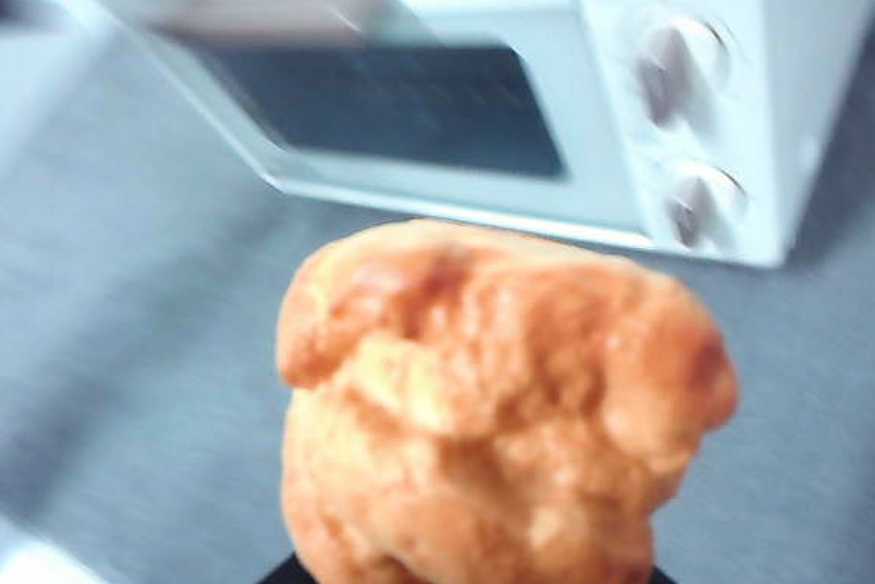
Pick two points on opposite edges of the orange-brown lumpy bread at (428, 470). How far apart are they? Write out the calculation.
True size ≈ 4.6 cm
Edges: (284, 470), (686, 470)
Size in pixels = 686 − 284 = 402 px
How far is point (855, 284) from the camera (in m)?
0.344
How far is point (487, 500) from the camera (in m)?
0.070
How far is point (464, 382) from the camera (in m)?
0.070
